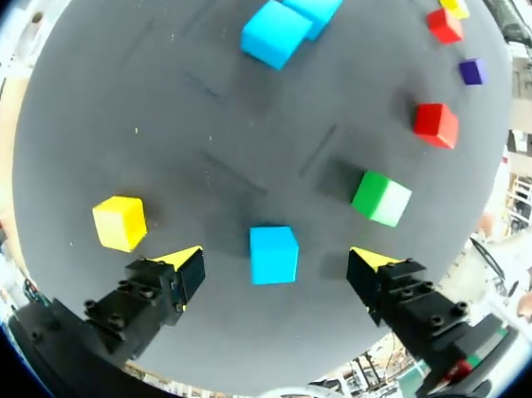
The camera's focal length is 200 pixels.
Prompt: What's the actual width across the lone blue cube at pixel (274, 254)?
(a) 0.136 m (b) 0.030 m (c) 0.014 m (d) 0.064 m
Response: (b) 0.030 m

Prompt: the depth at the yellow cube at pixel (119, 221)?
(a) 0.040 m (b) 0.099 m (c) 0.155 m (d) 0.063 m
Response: (b) 0.099 m

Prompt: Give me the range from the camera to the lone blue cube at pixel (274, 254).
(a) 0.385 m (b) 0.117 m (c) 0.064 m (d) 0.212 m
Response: (b) 0.117 m

